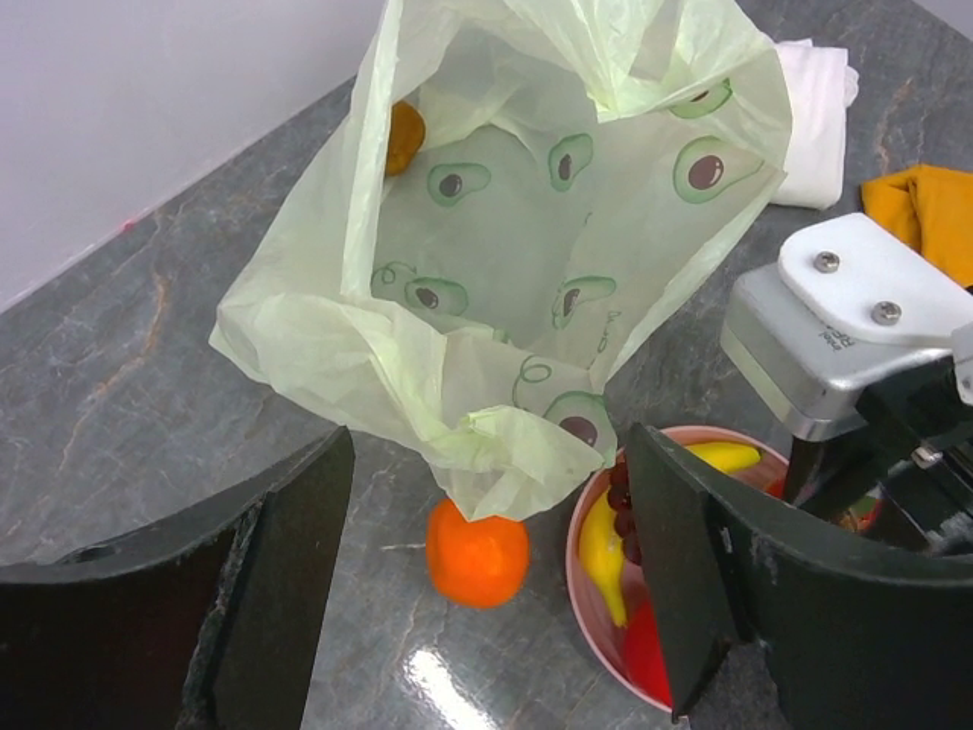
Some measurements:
which object is farther from the fingertips, the bag located at <450, 307> or the banana located at <599, 546>? just the name please.

the bag

To reach the pink plate located at <596, 624>, does the bag located at <450, 307> need to go left or right, judging by the image?

right

If the robot picked up the bag located at <450, 307> and carried it over to the pink plate located at <596, 624>, would it move up or down in the image?

down

